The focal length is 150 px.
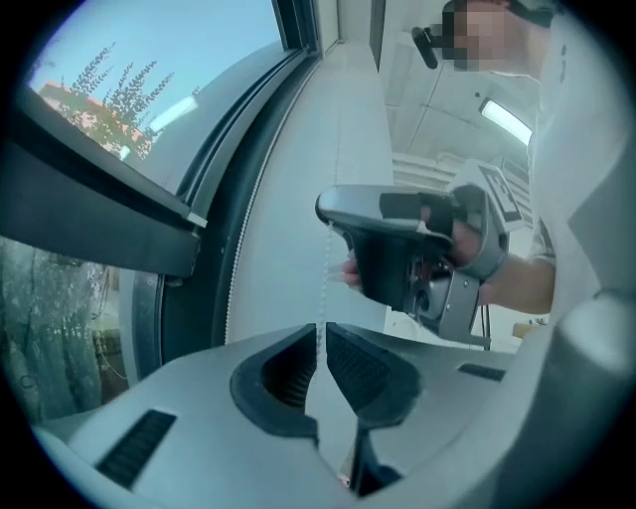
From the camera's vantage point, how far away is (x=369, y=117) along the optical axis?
9.88 inches

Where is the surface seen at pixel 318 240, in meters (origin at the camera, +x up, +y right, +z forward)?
(0.019, -0.002, 0.213)

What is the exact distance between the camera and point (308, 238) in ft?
0.70

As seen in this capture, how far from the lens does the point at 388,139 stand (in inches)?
9.14

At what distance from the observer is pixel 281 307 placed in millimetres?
202

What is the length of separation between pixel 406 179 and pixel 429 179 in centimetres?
30.8

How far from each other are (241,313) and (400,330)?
1562 mm

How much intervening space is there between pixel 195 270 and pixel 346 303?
224 mm

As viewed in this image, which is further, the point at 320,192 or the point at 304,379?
the point at 320,192

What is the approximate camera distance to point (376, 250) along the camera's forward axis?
0.433ft

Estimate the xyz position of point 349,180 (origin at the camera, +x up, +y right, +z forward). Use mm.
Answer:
(117, 47, 223)

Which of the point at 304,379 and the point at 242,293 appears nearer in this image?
the point at 304,379

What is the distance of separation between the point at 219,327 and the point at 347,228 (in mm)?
221

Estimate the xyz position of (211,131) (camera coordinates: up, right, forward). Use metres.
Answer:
(0.201, -0.179, 0.174)

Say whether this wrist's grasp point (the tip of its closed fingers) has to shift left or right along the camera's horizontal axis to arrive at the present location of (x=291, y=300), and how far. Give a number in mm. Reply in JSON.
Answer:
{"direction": "left", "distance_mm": 47}

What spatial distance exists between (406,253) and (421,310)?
0.05m

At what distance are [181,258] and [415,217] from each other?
26.5cm

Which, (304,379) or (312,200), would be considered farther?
(312,200)

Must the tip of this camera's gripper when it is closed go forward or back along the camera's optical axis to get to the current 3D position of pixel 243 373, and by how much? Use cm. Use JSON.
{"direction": "back", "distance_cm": 6.3}

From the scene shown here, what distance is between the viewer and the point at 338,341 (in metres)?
0.09

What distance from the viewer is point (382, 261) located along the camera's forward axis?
134 mm

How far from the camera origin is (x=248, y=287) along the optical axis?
210mm

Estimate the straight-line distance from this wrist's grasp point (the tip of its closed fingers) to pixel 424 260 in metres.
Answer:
0.10

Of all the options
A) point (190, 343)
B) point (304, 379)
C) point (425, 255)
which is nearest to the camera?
point (304, 379)

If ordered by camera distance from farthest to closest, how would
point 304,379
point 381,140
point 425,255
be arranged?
point 381,140, point 425,255, point 304,379

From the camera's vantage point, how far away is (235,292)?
21.0 cm

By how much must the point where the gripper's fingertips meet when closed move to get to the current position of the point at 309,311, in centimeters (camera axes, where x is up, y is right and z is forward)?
(-2.7, -2.2, 8.8)
